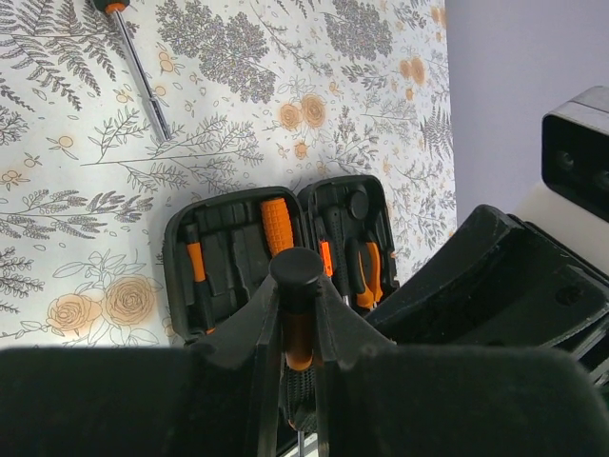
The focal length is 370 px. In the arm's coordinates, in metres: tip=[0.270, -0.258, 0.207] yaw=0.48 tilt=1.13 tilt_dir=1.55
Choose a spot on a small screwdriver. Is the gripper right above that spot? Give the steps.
Small screwdriver: pixel (150, 107)
Going straight down, the gripper lands at: (121, 263)
Offset right in the image ≈ 0.017 m
Offset up in the image ≈ 0.126 m
Image right, in the arm's axes = (cos(yaw), sin(yaw)) = (cos(0.48), sin(0.48)) = (0.887, 0.462)
Image up, in the arm's axes = (-sin(yaw), cos(yaw)) = (-0.462, 0.887)
Move = offset right · image right + offset up · image up = 0.017 · (0.887, 0.462) + 0.126 · (-0.462, 0.887) = (-0.043, 0.120) m
Target = tip + move = (0.270, -0.258) + (-0.043, 0.120) = (0.227, -0.138) m
Distance to move = √((-0.043)² + 0.120²) = 0.127 m
Lined up (within 0.02 m)? 0.127 ≥ 0.02, so no
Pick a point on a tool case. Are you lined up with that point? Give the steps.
Tool case: pixel (337, 216)
Going straight down, the gripper lands at: (121, 263)
Offset right in the image ≈ 0.226 m
Offset up in the image ≈ 0.048 m
Image right, in the arm's axes = (cos(yaw), sin(yaw)) = (cos(0.48), sin(0.48)) = (0.887, 0.462)
Image up, in the arm's axes = (-sin(yaw), cos(yaw)) = (-0.462, 0.887)
Move = offset right · image right + offset up · image up = 0.226 · (0.887, 0.462) + 0.048 · (-0.462, 0.887) = (0.178, 0.147) m
Target = tip + move = (0.270, -0.258) + (0.178, 0.147) = (0.448, -0.111) m
Distance to move = √(0.178² + 0.147²) = 0.231 m
Lined up (within 0.02 m)? 0.231 ≥ 0.02, so no
